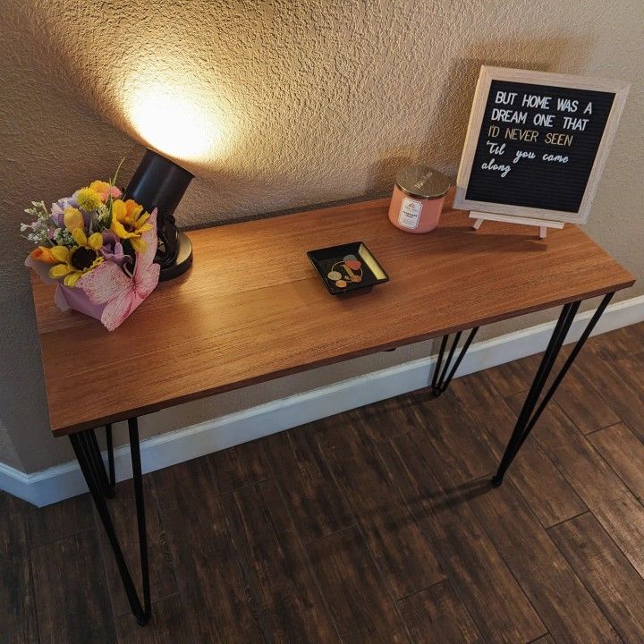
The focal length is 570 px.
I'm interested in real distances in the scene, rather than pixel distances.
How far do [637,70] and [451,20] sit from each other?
0.61m

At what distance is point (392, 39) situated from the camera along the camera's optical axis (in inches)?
46.9

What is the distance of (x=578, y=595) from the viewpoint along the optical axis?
5.45ft

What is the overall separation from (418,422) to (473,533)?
424mm

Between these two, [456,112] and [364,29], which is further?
[456,112]

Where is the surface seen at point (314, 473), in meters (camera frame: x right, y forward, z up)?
(-0.03, 1.89, -0.50)

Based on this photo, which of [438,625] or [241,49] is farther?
[438,625]

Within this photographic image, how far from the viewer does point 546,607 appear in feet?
5.35

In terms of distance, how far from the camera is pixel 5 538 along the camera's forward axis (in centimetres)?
167

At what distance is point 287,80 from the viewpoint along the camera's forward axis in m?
1.18

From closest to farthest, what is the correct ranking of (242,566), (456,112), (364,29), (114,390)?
(114,390) < (364,29) < (456,112) < (242,566)

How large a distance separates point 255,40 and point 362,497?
1.36m

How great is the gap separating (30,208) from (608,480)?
1.91m

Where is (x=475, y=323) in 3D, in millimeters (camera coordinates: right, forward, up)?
(314, 1167, -3)

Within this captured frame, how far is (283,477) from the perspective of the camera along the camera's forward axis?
6.14ft

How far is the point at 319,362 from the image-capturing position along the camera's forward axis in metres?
1.07

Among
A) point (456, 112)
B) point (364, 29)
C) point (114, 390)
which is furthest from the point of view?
point (456, 112)

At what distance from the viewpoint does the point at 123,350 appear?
1.04 metres

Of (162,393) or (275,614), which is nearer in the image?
(162,393)

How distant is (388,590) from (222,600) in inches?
18.6

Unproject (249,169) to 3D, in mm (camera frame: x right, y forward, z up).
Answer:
(-163, 1293, 346)

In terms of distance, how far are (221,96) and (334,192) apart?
1.29 ft

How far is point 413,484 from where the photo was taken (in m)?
1.88
